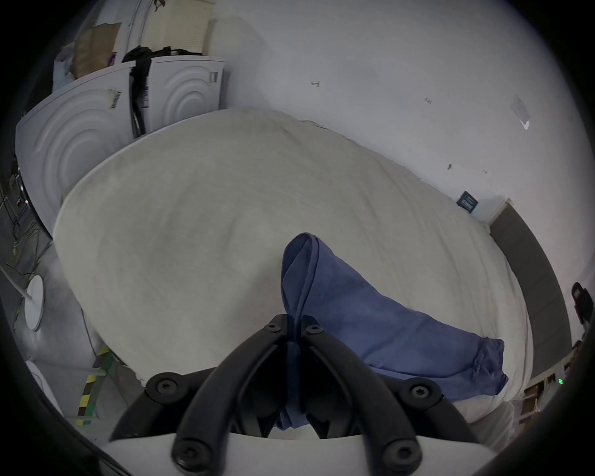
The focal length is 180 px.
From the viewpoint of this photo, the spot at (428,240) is 0.41 m away.
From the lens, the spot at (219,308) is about 0.19 m away.
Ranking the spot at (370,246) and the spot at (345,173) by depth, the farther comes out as the spot at (345,173).
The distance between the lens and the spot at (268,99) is 0.91 m.
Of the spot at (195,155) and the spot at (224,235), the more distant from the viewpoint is the spot at (195,155).
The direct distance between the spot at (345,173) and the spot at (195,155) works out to 0.43 m.
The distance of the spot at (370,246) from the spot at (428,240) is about 0.25 m.
